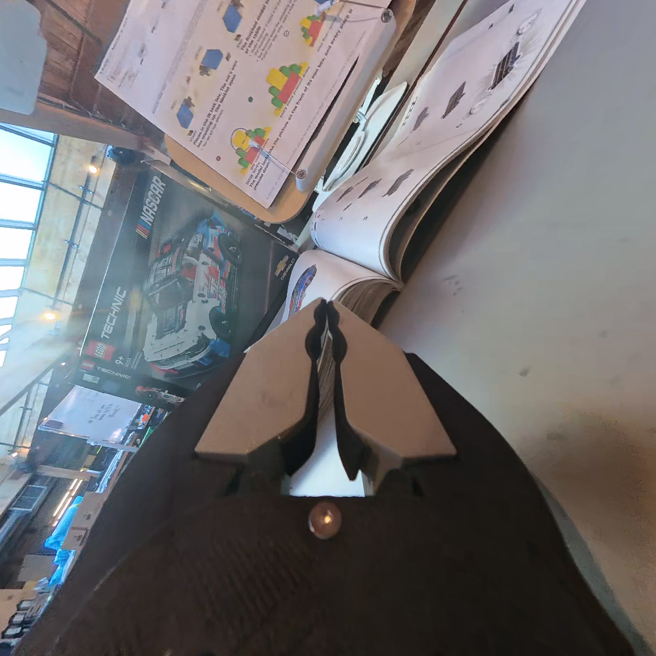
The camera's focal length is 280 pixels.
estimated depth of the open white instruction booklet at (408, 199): 17.8cm.
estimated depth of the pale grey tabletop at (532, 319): 11.4cm.
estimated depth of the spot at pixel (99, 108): 429.3cm.
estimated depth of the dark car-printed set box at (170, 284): 48.1cm.
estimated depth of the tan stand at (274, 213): 38.7cm.
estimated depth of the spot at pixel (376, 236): 19.1cm.
